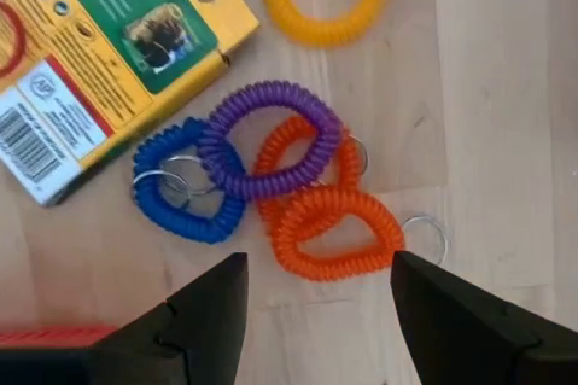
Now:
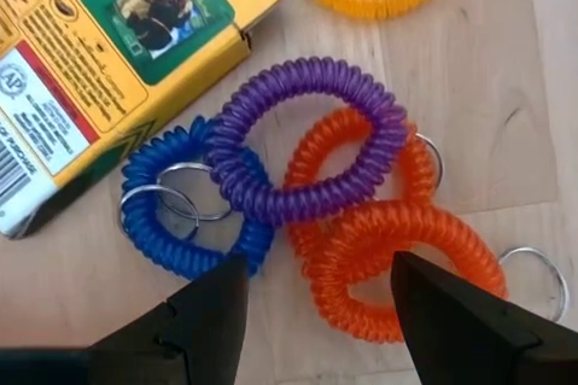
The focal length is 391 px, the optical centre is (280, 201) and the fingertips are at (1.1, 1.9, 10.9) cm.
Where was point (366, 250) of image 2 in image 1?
[311, 219]
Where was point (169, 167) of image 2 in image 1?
[169, 157]
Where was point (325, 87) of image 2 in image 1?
[284, 103]
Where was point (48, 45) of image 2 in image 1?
[72, 59]
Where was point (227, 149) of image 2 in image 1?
[213, 146]
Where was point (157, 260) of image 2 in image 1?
[160, 224]
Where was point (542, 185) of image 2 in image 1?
[437, 173]
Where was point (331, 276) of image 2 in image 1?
[286, 237]
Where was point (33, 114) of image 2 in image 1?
[60, 112]
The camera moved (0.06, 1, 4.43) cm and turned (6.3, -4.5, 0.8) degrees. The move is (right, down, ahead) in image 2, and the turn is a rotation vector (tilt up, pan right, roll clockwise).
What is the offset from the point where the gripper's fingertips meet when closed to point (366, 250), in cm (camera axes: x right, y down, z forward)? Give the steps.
Match in image 1: (311, 219)
Lens distortion: small
Corrected for the turn = (311, 219) rotated by (-6.3, 4.5, -0.8) degrees = (343, 262)
Disparity in x = 343 - 366 = -23 px
Pixels from centre = 343 - 280 = 63 px
Depth = (focal length * move right - pixels from centre * move ahead) / disparity = (391 * 0.06 - 63 * 4.43) / (-23) = (23.46 - 279.09) / (-23) = -255.63 / (-23) = 11.1 cm
Right of the camera = (x - centre x) * depth / focal length = (366 - 280) * 11.1 / 391 = 2.4 cm
Down from the camera = (y - centre y) * depth / focal length = (250 - 201) * 11.1 / 391 = 1.4 cm
From the fingertips = (right, down, depth) - fingertips = (2.4, 1.4, 11.1) - (1.1, 1.9, 10.9) = (1.3, -0.5, 0.2) cm
Between the fingers? yes
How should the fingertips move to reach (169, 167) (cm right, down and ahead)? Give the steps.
Match in image 1: (169, 157)
Lens distortion: small
Corrected for the turn = (169, 157) rotated by (-6.3, 4.5, -0.8) degrees = (202, 202)
Disparity in y = 202 - 167 = 35 px
Pixels from centre = 202 - 201 = 1 px
Depth = (focal length * move down - pixels from centre * move ahead) / disparity = (391 * 1 - 1 * 4.43) / 35 = (391 - 4.43) / 35 = 386.57 / 35 = 11.0 cm
Right of the camera = (x - centre x) * depth / focal length = (169 - 280) * 11.0 / 391 = -3.1 cm
Down from the camera = (y - centre y) * depth / focal length = (167 - 201) * 11.0 / 391 = -1.0 cm
From the fingertips = (right, down, depth) - fingertips = (-3.1, -1.0, 11.0) - (1.1, 1.9, 10.9) = (-4.2, -2.9, 0.1) cm
Between the fingers? no
